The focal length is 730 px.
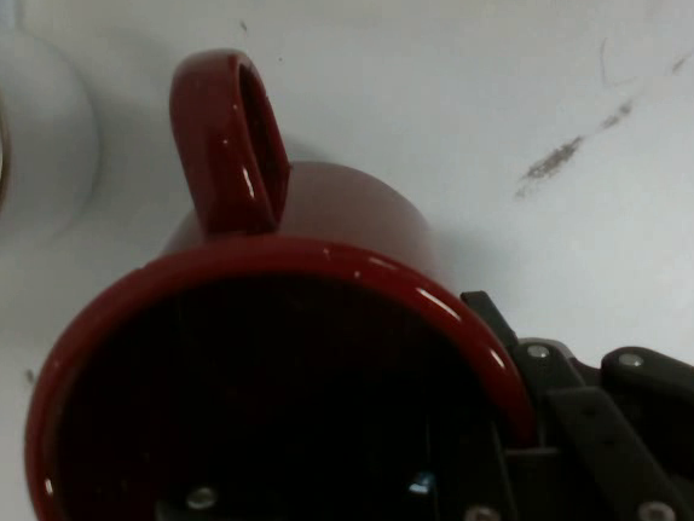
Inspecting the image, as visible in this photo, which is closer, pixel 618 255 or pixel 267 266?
pixel 267 266

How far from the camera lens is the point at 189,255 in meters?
0.124

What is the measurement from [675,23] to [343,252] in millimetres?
181

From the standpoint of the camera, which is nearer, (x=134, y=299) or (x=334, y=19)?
(x=134, y=299)

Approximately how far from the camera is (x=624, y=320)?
263mm

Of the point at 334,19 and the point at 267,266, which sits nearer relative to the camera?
the point at 267,266

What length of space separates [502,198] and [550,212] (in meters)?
0.018

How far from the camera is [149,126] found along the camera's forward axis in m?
0.253

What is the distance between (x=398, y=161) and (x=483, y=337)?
13.4 centimetres

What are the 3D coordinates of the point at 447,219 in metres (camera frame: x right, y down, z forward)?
(0.036, -0.014, 0.257)

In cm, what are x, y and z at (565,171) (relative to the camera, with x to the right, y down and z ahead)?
(7.5, -3.1, 25.3)

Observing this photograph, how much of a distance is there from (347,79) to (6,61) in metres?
0.107

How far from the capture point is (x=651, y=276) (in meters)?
0.260

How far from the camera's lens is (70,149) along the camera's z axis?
8.77 inches

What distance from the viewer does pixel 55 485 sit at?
139mm

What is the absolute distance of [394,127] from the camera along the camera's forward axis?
0.825 ft

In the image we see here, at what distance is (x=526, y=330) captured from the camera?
0.868 ft
